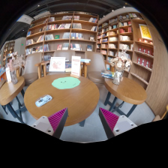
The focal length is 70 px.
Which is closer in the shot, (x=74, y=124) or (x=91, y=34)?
(x=74, y=124)

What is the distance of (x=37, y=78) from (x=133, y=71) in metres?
2.653

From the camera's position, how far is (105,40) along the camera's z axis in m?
2.936

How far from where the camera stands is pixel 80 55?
7.370 ft

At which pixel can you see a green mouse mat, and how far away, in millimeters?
(66, 82), 552 millimeters

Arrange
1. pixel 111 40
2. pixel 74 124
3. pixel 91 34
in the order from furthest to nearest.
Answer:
1. pixel 111 40
2. pixel 91 34
3. pixel 74 124

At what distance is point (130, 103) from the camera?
42.2 centimetres

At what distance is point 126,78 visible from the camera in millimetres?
875

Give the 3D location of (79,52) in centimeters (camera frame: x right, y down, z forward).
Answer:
(-17.9, -111.1, 217.8)

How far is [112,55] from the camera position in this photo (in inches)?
104.09

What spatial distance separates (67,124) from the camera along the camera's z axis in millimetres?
241

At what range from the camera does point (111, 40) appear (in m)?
2.441

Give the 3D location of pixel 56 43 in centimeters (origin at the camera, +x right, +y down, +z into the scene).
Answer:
(-96.5, -140.1, 184.1)

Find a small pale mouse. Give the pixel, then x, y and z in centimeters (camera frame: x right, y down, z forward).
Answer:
(43, 100), at (-22.6, 9.2, 31.1)

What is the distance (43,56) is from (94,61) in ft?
5.440

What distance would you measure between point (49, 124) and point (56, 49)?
2446 mm

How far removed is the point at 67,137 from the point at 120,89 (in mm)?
765

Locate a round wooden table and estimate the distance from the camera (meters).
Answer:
(71, 101), 0.361 meters

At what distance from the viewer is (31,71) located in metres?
1.008

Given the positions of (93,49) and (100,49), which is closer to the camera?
(93,49)
